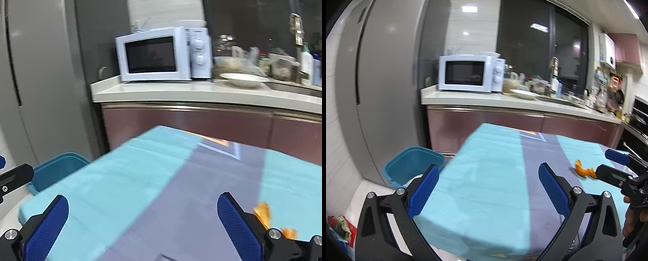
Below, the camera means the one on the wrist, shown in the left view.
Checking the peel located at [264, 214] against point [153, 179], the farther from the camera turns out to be point [153, 179].
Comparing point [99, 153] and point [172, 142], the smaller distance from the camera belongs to point [172, 142].
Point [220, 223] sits 0.229 meters from the camera.
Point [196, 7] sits 0.996 meters from the camera.
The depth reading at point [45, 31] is 0.622 meters.
